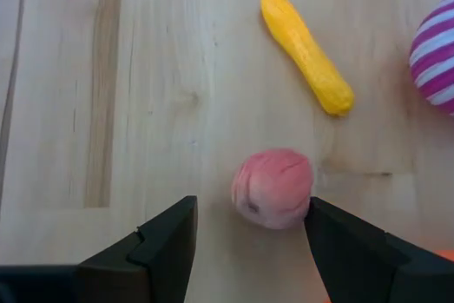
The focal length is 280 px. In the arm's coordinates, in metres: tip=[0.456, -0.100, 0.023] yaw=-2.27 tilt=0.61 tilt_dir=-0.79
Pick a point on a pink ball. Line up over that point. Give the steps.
Pink ball: pixel (273, 181)
Spot straight below the gripper: (252, 208)
Offset right in the image ≈ 0.006 m
Offset up in the image ≈ 0.007 m
Image right, in the arm's axes = (cos(yaw), sin(yaw)) = (cos(-2.27), sin(-2.27)) = (-0.644, -0.765)
Image up, in the arm's axes = (-sin(yaw), cos(yaw)) = (0.765, -0.644)
Move = offset right · image right + offset up · image up = 0.006 · (-0.644, -0.765) + 0.007 · (0.765, -0.644) = (0.001, -0.009) m
New position = tip + move = (0.456, -0.100) + (0.001, -0.009) = (0.457, -0.109) m
Length of the move = √(0.001² + (-0.009)²) = 0.009 m
Already lined up (within 0.02 m)? 0.009 < 0.02, so yes
